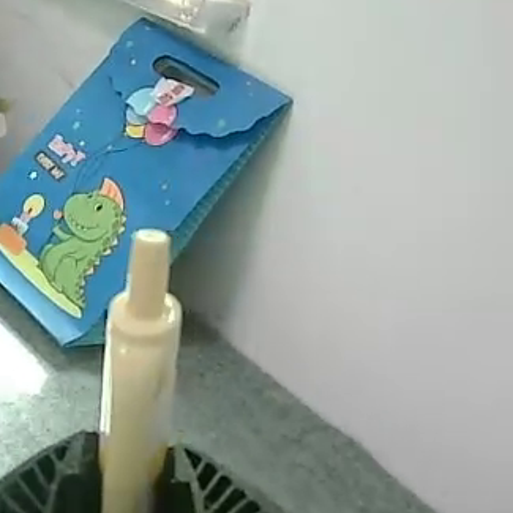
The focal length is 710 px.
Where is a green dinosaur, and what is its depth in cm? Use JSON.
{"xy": [81, 247], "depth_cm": 62.2}
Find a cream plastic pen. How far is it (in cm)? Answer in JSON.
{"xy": [134, 398], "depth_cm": 11.3}
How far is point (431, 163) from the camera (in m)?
0.487
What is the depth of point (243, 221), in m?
0.625
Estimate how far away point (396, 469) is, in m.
0.536
